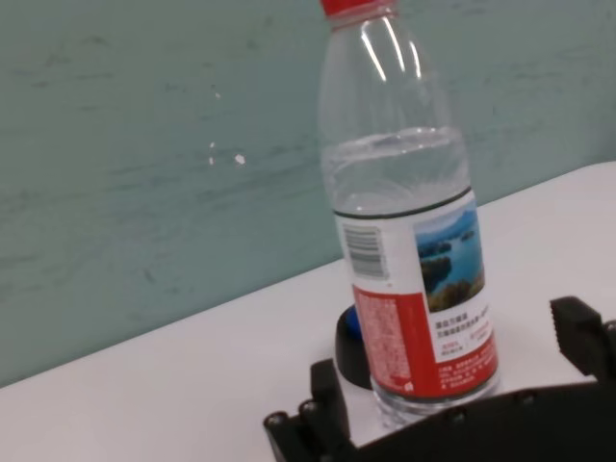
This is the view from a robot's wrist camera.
[INFO] the spot at pixel (346, 73) camera range: 24.2 centimetres
[INFO] the spot at pixel (40, 330) depth (from camera): 48.0 centimetres
[INFO] the spot at pixel (322, 238) / the spot at pixel (152, 283) distance: 17.0 centimetres
[INFO] the spot at pixel (109, 113) range from camera: 46.8 centimetres
[INFO] farther of the spot at pixel (74, 104) and the spot at pixel (429, 224): the spot at pixel (74, 104)
[INFO] the spot at pixel (152, 283) range from camera: 51.2 centimetres
